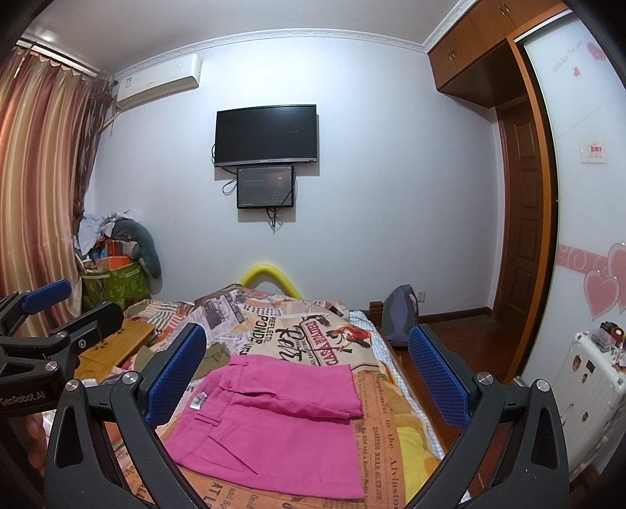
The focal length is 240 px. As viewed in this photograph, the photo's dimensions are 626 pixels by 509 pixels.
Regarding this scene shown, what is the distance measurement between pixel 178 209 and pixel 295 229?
91.4 cm

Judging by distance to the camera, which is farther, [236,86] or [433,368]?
[236,86]

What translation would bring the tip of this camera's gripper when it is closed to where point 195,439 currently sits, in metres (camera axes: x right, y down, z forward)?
(-0.177, 0.249, 0.145)

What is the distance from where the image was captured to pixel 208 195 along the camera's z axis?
1633 mm

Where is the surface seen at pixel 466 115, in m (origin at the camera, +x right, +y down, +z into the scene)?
(1.452, -1.300, 1.521)

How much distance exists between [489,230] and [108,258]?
309.3cm

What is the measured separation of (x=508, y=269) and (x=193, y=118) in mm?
2945

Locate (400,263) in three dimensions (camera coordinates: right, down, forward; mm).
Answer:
(732, 29, 1773)

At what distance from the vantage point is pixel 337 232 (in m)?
1.711

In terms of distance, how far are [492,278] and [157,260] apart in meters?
2.982

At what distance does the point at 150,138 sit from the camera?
1512 millimetres

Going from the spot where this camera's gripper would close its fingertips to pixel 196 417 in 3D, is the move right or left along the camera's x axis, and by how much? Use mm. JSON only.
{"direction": "left", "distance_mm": 192}

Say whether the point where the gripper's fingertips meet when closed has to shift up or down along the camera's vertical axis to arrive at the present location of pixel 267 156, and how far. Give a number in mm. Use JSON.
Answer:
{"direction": "up", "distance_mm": 741}

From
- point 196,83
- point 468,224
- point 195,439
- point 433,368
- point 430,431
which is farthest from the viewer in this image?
point 468,224

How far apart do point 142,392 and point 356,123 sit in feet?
6.141

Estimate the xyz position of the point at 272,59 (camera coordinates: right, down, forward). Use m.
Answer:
(-0.267, -1.582, 1.408)

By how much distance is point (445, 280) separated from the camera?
1822 mm

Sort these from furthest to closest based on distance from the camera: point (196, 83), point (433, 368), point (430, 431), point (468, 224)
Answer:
point (468, 224)
point (196, 83)
point (430, 431)
point (433, 368)

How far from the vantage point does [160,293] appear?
1.762 m

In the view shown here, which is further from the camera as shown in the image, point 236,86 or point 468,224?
point 468,224

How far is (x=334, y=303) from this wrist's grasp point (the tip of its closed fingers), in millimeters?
1032

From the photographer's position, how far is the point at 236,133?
147.7cm

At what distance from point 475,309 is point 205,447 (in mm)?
2439

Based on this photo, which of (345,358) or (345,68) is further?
(345,68)

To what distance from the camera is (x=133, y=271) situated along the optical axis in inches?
58.72

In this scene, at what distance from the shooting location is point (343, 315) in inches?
41.76

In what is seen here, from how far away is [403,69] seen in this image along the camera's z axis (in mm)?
1436
